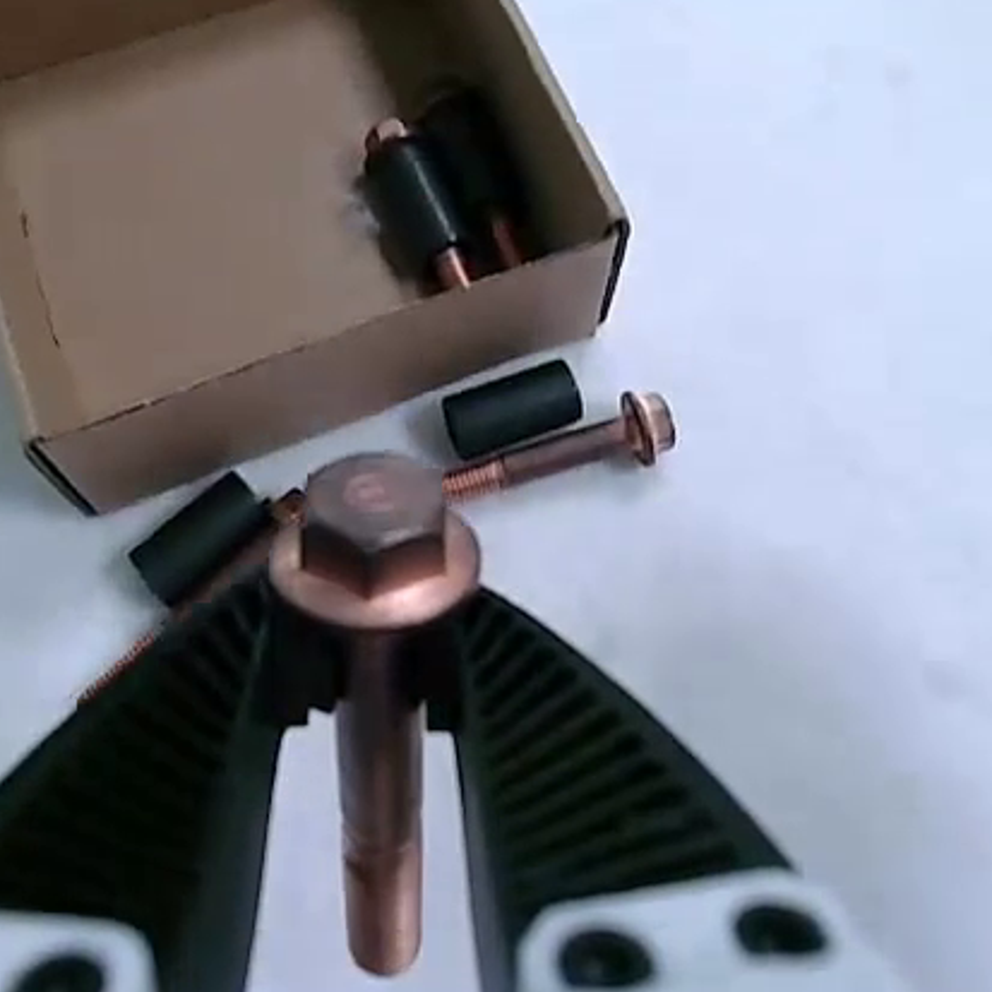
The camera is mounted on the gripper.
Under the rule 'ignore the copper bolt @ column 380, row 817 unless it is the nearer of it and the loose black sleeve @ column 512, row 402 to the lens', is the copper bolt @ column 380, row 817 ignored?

no

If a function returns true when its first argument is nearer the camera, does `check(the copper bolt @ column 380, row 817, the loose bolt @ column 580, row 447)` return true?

yes

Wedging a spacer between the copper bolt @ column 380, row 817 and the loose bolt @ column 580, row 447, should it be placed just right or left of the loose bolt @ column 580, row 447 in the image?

left

